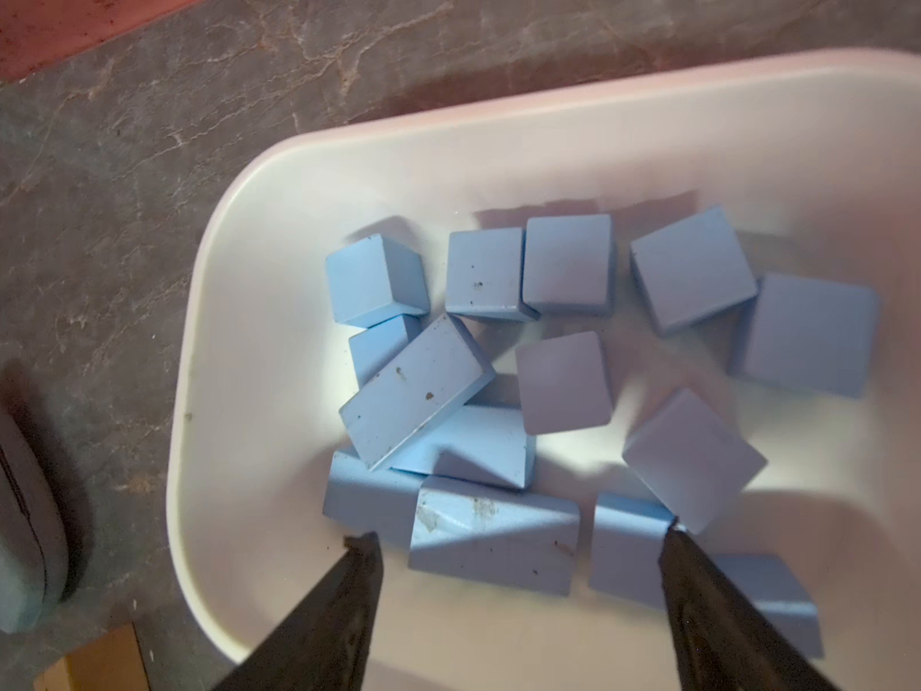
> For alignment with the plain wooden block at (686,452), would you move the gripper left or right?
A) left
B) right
B) right
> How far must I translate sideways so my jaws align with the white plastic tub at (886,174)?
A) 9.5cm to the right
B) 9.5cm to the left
A) 9.5cm to the right
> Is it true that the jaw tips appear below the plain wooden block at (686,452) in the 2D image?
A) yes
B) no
A) yes
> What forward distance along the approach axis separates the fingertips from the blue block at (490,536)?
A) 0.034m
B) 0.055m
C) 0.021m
A) 0.034m
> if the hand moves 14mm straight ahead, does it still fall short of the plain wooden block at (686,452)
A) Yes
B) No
A) Yes
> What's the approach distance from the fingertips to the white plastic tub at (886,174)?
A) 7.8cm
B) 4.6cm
B) 4.6cm
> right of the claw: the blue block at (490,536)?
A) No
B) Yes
A) No
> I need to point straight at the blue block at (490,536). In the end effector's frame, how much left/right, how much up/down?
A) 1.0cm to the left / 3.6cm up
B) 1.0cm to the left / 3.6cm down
B) 1.0cm to the left / 3.6cm down
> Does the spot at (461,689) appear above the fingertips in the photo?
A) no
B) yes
A) no
